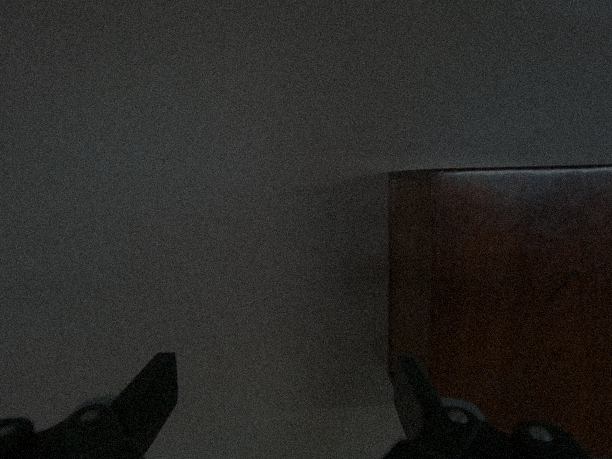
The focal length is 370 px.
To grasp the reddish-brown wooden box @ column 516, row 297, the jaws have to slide right.
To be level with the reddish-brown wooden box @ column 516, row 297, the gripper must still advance 241 millimetres.
